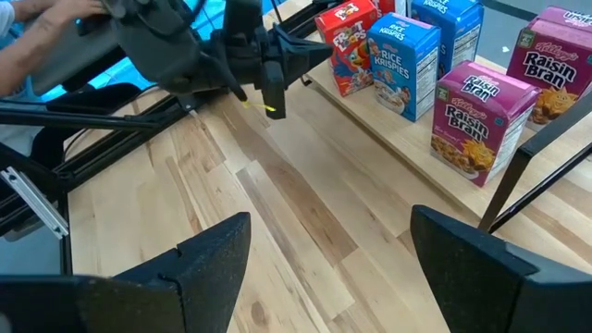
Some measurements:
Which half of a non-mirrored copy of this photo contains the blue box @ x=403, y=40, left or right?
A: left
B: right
B
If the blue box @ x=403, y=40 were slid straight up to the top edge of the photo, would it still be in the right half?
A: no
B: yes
B
